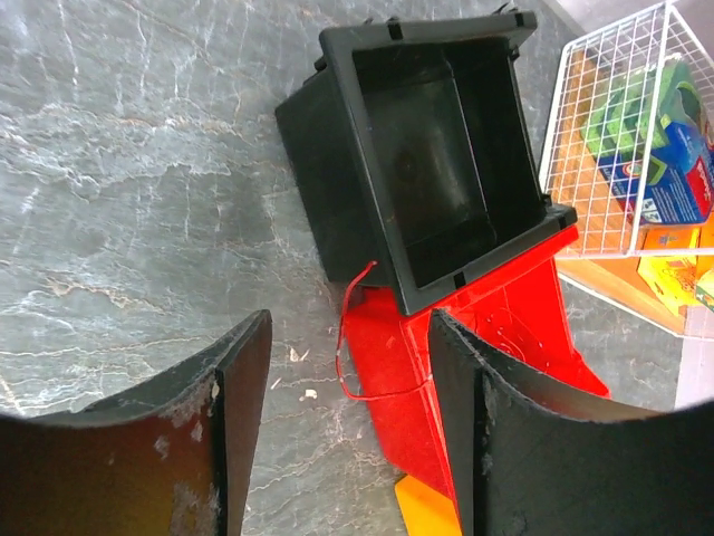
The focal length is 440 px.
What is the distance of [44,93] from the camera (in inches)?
7.07

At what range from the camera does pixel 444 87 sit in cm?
30.2

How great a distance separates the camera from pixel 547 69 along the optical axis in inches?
14.60

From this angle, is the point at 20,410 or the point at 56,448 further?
the point at 20,410

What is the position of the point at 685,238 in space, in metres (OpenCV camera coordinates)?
(0.318, -0.029, 0.414)

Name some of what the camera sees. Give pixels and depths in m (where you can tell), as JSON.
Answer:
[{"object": "loose red wire", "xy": [349, 292]}, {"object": "red bin", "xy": [402, 391], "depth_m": 0.220}, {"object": "black bin", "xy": [324, 179], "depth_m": 0.211}]

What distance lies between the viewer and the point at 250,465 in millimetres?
115

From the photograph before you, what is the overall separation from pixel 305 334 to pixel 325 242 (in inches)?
2.10

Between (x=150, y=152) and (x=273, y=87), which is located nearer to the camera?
(x=150, y=152)

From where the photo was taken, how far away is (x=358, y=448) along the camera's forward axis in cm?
26.8

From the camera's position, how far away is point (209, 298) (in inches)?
8.58

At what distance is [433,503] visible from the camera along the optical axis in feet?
0.832

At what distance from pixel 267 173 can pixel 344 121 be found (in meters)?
0.075

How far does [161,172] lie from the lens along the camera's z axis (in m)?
0.205

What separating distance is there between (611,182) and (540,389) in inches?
15.09

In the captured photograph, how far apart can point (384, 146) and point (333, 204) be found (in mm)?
80

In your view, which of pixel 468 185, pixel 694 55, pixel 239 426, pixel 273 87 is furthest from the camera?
pixel 694 55

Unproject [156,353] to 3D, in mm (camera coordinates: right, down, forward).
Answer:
(-94, 40, 205)
